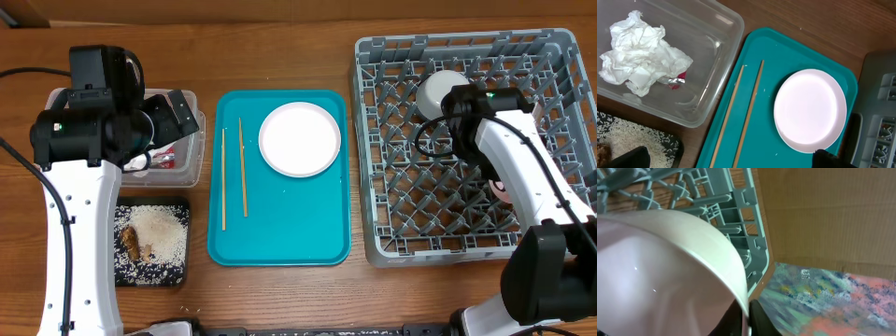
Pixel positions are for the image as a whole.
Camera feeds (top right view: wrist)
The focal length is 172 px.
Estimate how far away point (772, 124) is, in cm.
37.9
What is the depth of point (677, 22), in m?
0.332
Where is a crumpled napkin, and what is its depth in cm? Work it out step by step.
Location: (641, 52)
Edges: (609, 82), (665, 33)
Span in pixels = √((665 - 609)² + (82 - 33)²) = 74 px
True span ≈ 11.7 cm
Depth = focal length · true span / span in pixels = 172 · 11.7 / 74 = 27.2 cm
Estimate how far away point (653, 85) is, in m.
0.323
